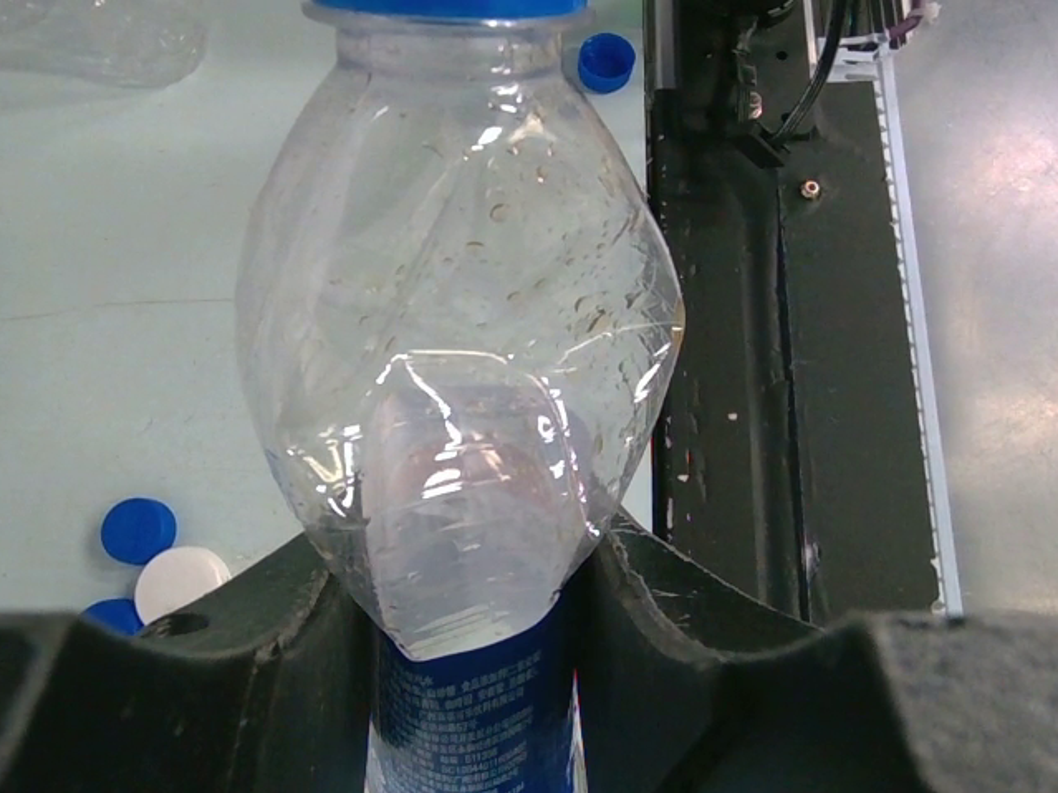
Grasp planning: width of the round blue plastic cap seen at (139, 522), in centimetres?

Approximately 3 centimetres.

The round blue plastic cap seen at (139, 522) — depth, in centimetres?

Approximately 32 centimetres.

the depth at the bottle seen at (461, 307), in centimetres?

Approximately 8 centimetres.

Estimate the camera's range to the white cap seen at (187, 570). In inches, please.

Approximately 12 inches.

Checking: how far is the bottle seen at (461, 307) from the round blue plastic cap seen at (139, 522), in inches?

Approximately 12 inches.

